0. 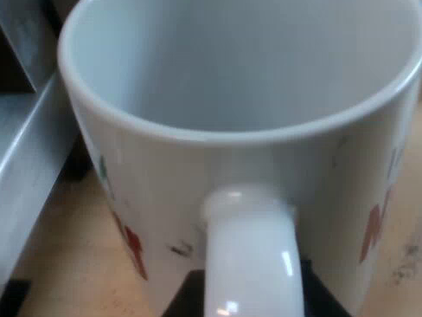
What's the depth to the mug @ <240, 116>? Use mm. 188 mm
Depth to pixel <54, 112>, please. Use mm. 254 mm
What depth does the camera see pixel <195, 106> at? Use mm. 183 mm
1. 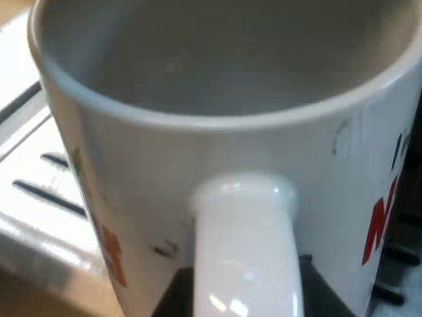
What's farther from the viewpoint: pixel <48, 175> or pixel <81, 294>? Pixel <48, 175>
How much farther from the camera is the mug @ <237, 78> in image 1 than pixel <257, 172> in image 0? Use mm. 78 mm
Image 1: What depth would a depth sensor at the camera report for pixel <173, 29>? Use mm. 172 mm
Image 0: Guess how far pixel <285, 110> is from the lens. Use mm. 182 mm
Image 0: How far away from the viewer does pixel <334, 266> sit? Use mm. 144 mm
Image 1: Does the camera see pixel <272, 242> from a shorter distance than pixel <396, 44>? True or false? True
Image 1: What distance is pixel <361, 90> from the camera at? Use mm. 108 mm
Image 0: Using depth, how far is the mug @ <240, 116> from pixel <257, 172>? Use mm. 83 mm
